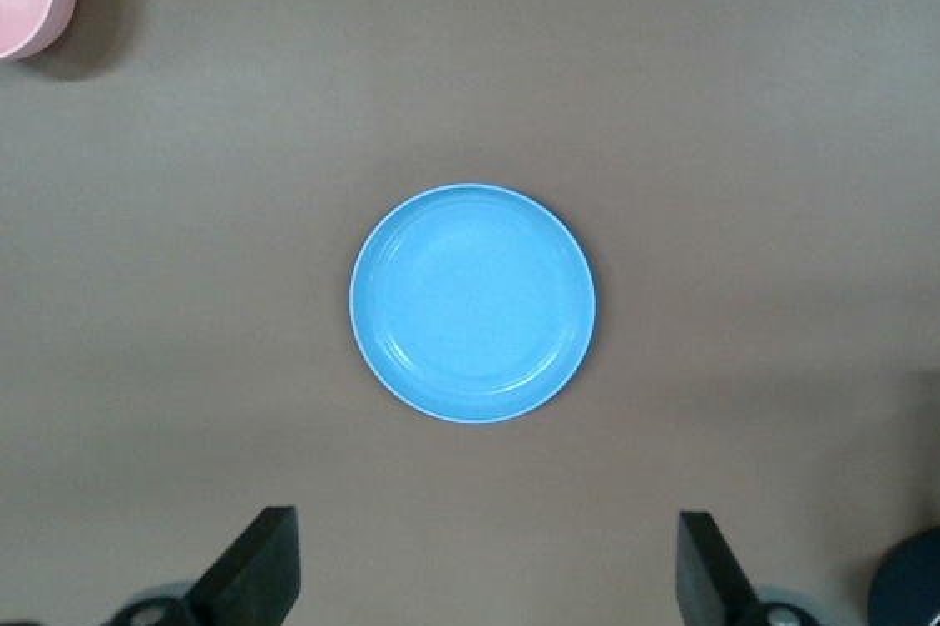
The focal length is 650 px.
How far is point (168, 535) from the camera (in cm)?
59.6
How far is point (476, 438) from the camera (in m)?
0.573
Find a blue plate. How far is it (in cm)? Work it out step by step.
Pixel: (471, 305)
Endpoints: (350, 303), (596, 303)
Span in the image = 596 - 350 = 246 px
Real span: about 20.3 cm
Depth = focal length * real span / span in the image = 650 * 20.3 / 246 = 53.6 cm
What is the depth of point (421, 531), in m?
0.591
